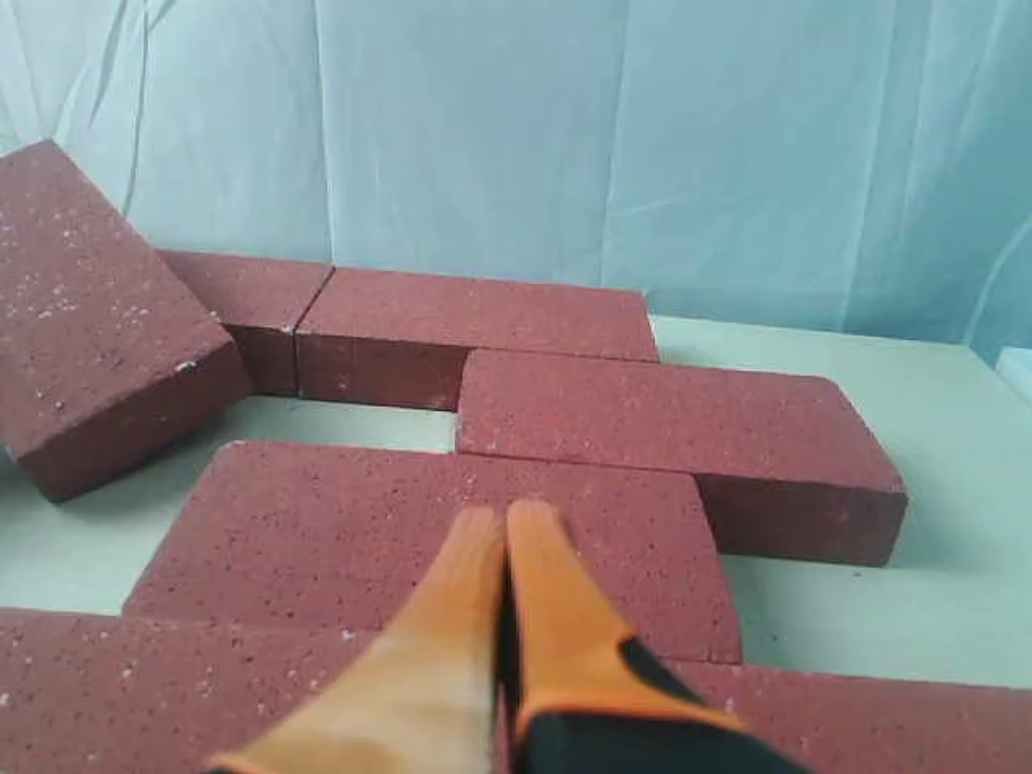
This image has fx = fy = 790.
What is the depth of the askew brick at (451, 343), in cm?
51.0
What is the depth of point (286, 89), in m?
0.667
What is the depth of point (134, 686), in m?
0.273
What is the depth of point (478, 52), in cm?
64.1
